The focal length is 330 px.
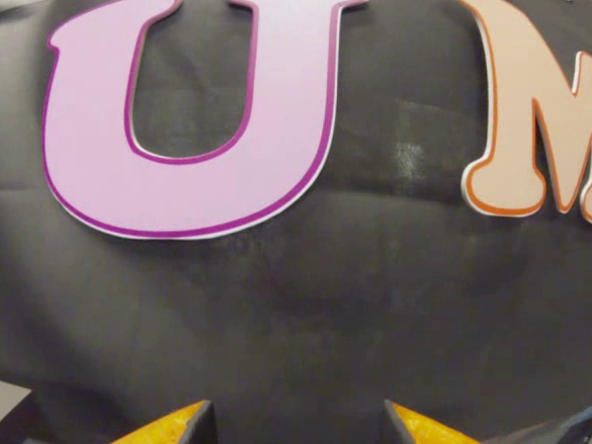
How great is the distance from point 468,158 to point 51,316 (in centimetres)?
42.9

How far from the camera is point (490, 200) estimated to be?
0.792 feet

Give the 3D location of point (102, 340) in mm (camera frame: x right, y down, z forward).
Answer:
(-192, 121, 265)

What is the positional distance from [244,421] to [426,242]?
0.914ft

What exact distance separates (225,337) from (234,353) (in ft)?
0.069

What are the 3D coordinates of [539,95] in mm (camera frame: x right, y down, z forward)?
(228, -160, 236)

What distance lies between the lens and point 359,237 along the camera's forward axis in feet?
0.877

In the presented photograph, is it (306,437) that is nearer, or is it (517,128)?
(517,128)

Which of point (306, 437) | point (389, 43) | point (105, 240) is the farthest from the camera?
point (306, 437)

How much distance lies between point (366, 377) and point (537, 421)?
37.1 cm

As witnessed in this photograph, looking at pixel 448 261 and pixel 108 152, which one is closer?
pixel 108 152

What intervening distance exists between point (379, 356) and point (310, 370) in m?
0.070

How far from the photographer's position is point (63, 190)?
0.250 metres

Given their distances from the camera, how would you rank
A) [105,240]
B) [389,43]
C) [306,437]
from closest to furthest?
[389,43] < [105,240] < [306,437]

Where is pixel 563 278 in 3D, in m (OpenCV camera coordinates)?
(0.317, 0.057, 0.296)

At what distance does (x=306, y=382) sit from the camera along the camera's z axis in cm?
28.5

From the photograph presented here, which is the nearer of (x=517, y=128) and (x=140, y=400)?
(x=517, y=128)

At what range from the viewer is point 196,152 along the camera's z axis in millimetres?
250

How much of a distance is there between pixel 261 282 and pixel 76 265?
0.177 m

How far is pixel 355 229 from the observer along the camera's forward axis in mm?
266

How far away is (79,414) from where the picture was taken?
0.270 m

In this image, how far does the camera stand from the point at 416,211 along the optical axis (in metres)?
0.267

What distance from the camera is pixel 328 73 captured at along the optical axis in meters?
0.234
